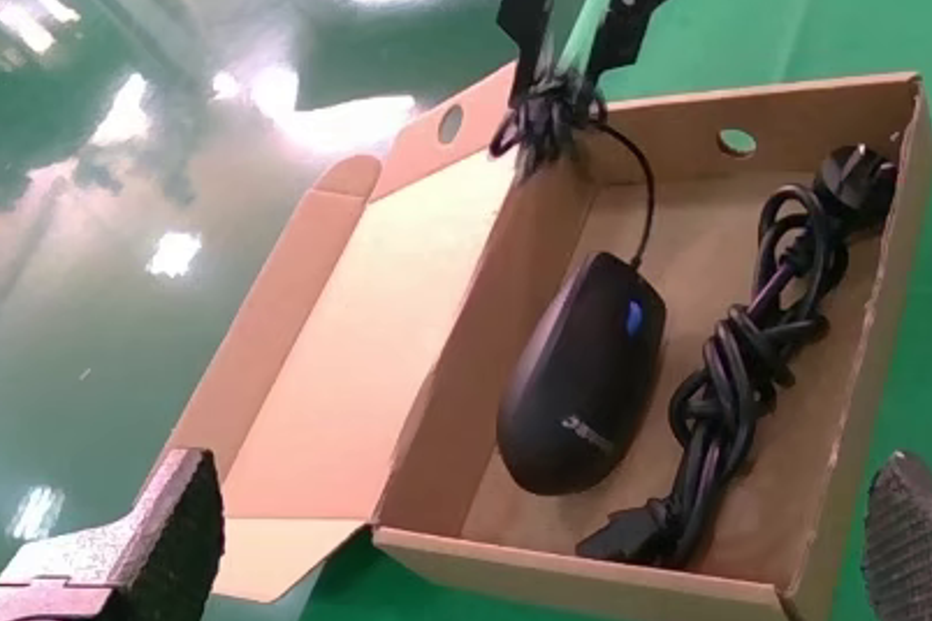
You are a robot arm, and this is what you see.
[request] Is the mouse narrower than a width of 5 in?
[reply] Yes
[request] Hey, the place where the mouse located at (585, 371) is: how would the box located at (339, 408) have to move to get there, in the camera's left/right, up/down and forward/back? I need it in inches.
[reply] Right 5.0 in; up 0.5 in; back 5.3 in
